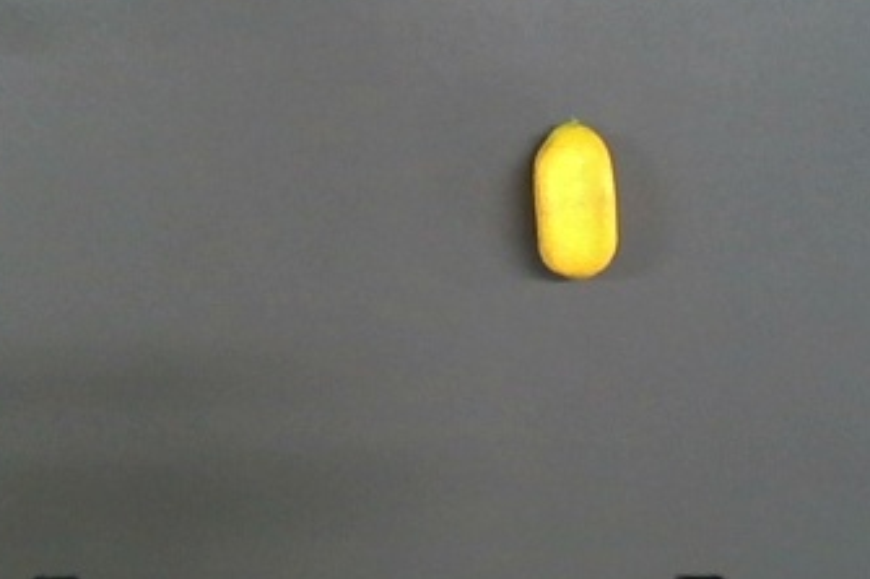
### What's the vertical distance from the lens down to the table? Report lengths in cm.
58.4cm.

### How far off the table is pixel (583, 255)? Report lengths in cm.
4.7cm.

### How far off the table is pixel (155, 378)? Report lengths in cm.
0.0cm.

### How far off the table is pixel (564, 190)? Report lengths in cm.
4.8cm.

